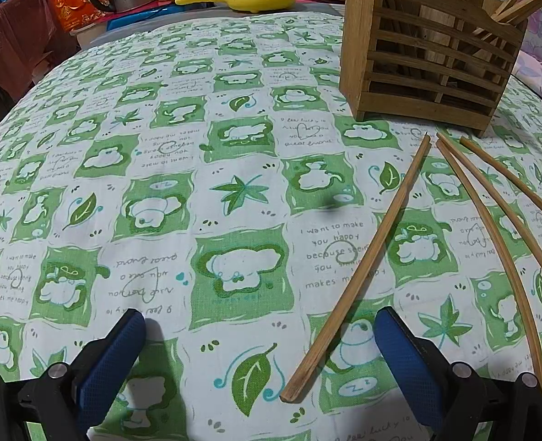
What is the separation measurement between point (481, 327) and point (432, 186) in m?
0.094

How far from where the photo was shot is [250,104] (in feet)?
0.686

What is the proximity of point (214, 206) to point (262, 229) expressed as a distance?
0.030 meters

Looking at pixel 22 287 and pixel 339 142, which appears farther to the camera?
pixel 339 142

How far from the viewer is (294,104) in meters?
0.210

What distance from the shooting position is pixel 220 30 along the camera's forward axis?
1.149 feet

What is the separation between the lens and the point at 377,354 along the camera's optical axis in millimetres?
103

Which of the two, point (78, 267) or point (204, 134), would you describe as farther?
point (204, 134)

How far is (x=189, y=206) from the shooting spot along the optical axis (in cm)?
14.6

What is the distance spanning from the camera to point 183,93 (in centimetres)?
22.4

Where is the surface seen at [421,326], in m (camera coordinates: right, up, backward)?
(0.069, -0.047, -0.109)

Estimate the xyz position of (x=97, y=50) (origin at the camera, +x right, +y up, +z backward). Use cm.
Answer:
(-31.8, 32.3, -38.1)

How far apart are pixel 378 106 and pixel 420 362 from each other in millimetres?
183

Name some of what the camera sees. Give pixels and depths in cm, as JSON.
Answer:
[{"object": "slatted wooden utensil holder", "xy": [428, 52], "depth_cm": 15.9}]

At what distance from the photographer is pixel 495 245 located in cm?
13.5

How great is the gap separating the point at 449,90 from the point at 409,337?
0.196 meters

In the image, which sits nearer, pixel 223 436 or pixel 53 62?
pixel 223 436

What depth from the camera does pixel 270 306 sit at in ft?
0.379
